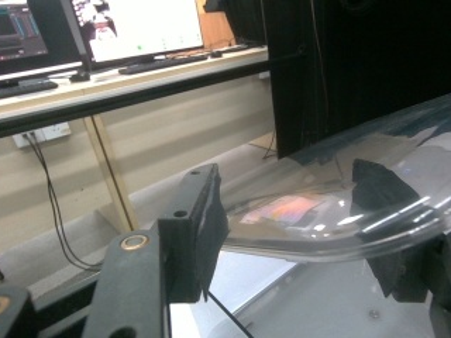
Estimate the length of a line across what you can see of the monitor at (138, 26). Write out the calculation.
True span ≈ 58.2 cm
Edge pixels: (81, 35), (197, 18)
Span in the image = √((197 − 81)² + (35 − 18)²) = 117 px
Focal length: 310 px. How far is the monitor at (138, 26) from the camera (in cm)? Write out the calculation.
Depth = focal length × true span / span in the image = 310 × 58.2 / 117 = 154.2 cm
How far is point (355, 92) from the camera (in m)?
1.46
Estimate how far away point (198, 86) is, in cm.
105.3
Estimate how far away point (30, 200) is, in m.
1.12
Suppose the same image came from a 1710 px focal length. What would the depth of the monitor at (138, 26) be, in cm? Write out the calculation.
Depth = focal length × true span / span in the image = 1710 × 58.2 / 117 = 850.6 cm
